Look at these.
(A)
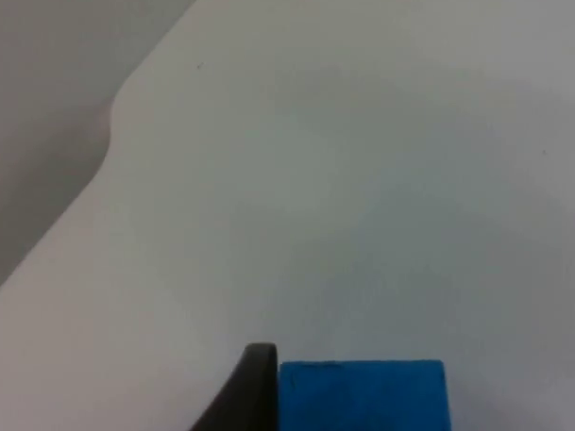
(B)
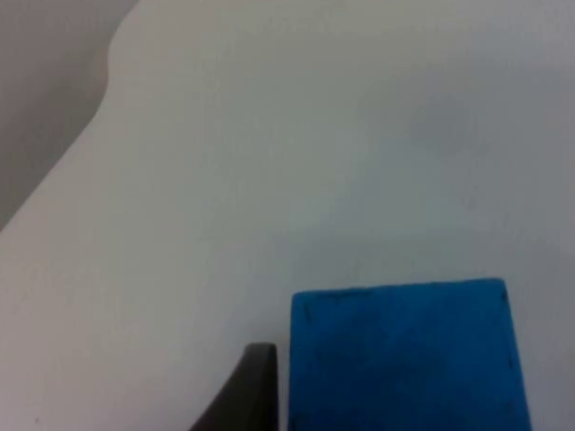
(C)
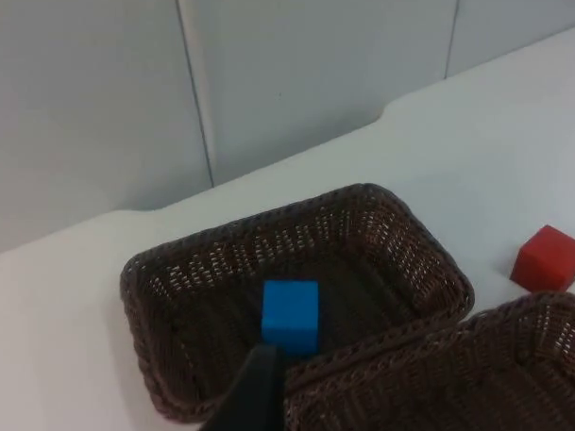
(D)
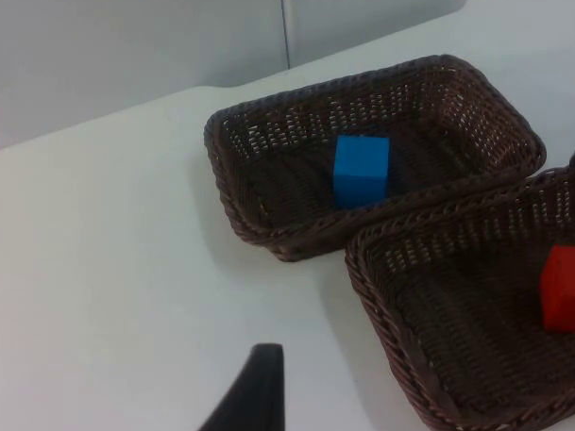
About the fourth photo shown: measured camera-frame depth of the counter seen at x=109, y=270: 561 mm
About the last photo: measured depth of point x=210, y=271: 549 mm
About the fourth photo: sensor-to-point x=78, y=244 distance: 586 mm
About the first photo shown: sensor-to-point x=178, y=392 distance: 227 mm
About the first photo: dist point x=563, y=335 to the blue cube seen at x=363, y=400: 94 mm
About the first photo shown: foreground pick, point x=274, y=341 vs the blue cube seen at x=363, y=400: The blue cube seen at x=363, y=400
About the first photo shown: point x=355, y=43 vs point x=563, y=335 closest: Point x=563, y=335
